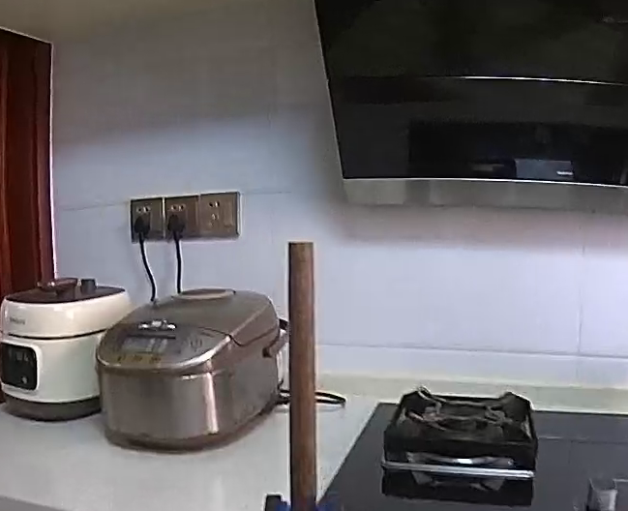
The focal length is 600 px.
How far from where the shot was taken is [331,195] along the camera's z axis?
115.9cm

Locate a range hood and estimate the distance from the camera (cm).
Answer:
(579, 51), 80.6 cm

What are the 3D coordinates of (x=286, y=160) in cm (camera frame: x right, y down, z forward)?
(-5.3, -19.0, 117.9)

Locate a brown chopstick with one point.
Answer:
[303,409]

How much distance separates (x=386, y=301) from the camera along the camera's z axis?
1140 mm

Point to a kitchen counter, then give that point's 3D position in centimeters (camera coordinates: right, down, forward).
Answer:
(114, 487), at (-27.0, 30.3, 72.5)

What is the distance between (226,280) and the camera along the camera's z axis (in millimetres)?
1224

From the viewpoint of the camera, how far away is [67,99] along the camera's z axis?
131.7 cm

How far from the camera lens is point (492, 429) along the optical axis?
0.772m

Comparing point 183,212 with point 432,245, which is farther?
point 183,212

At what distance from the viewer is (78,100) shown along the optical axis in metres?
1.307

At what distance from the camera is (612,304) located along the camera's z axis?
102.2 centimetres

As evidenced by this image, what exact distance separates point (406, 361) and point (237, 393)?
37.7 centimetres

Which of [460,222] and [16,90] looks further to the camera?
[16,90]

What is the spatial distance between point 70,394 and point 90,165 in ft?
1.850

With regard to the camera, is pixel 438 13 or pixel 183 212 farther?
pixel 183 212

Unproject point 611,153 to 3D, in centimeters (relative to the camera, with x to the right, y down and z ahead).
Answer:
(47.7, -18.3, 88.0)

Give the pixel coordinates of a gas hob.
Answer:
(598, 467)

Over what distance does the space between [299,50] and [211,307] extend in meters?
0.556

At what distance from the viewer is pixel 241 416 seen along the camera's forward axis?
90.1cm

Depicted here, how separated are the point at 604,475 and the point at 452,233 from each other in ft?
1.751
